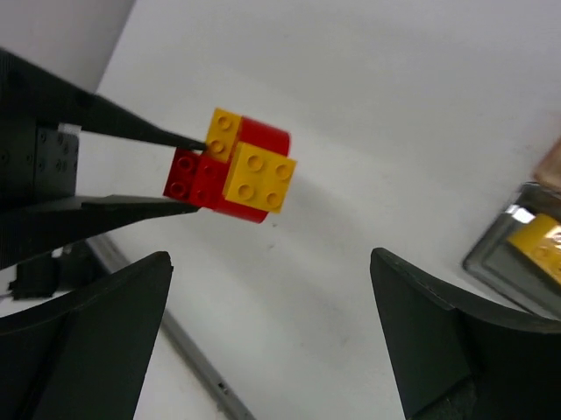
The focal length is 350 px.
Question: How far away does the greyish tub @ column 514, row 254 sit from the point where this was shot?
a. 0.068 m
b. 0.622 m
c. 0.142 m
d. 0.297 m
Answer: d. 0.297 m

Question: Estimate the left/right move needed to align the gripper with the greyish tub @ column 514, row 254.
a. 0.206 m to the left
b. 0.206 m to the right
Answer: b. 0.206 m to the right

